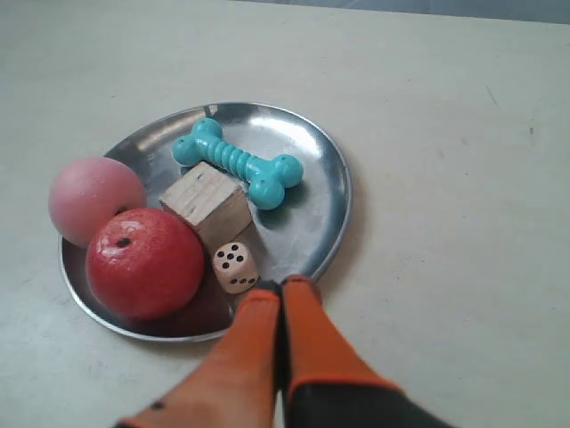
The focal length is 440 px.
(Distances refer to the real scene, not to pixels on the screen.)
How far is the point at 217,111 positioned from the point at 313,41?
0.567 ft

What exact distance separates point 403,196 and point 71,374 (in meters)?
0.294

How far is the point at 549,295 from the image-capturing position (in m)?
0.301

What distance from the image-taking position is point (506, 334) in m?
0.289

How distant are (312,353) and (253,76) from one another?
1.590 ft

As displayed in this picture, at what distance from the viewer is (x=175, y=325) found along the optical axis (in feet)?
1.073

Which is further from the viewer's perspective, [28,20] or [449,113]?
[28,20]

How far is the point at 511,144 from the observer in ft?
1.282

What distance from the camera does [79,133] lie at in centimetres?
51.9

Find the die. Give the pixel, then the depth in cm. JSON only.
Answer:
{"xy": [234, 266], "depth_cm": 32.4}

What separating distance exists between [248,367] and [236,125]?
1.329 feet

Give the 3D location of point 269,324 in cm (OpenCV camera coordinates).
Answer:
(-0.3, 2.6, 9.2)

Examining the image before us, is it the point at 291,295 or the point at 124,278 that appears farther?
the point at 124,278

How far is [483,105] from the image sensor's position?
42.8 centimetres

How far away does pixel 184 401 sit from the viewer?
0.212 ft

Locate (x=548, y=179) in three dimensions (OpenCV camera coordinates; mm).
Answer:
(215, -14, 360)

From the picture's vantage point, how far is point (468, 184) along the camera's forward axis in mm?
372

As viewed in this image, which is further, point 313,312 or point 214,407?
point 313,312
